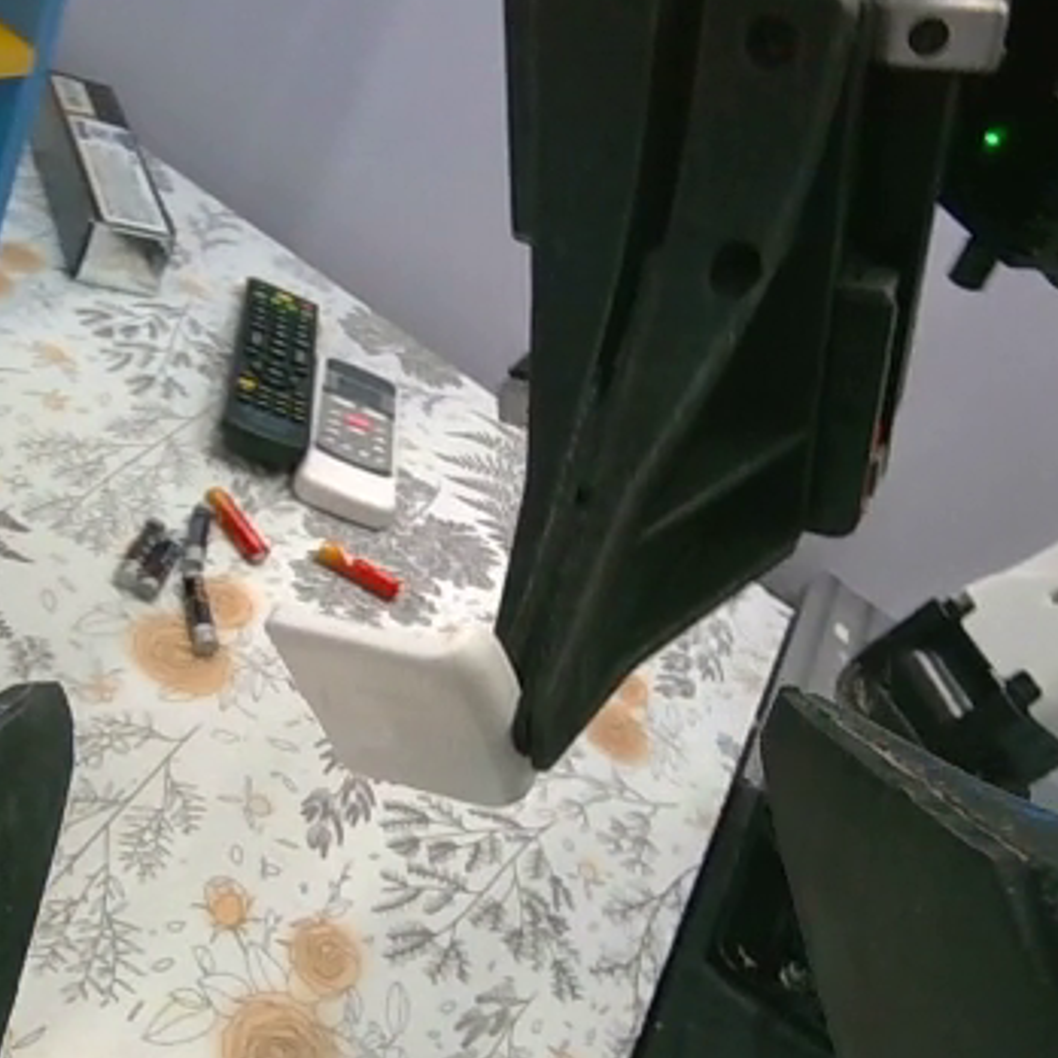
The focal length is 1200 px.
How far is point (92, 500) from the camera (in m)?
0.535
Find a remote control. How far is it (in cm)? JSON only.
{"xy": [348, 475], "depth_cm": 61.6}
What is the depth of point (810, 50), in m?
0.170
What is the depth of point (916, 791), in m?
0.106
